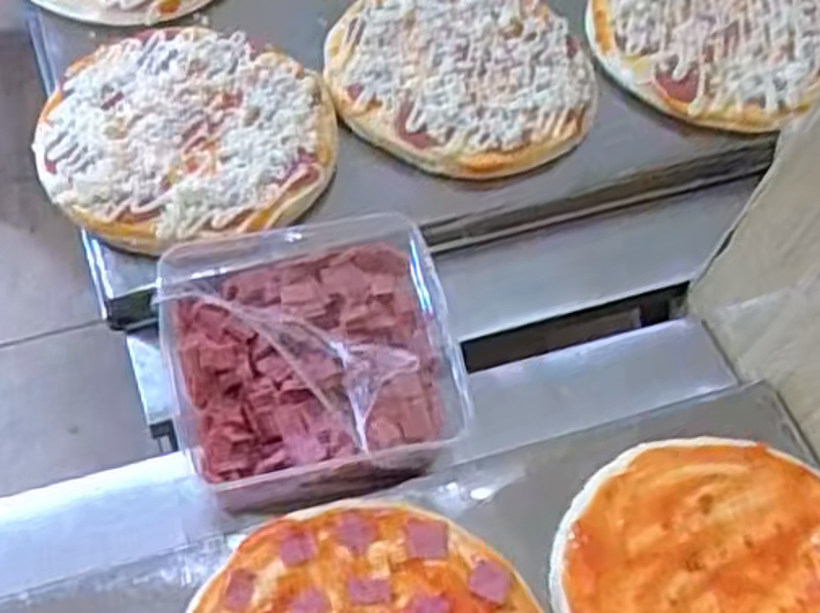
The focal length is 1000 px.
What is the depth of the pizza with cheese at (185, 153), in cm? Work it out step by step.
Edge pixels: (33, 140), (336, 140)
Physical size ≈ 21.1 cm
Size in pixels = 336 - 33 = 303 px
Depth = focal length · physical size / size in pixels = 1000 · 21.1 / 303 = 69.6 cm
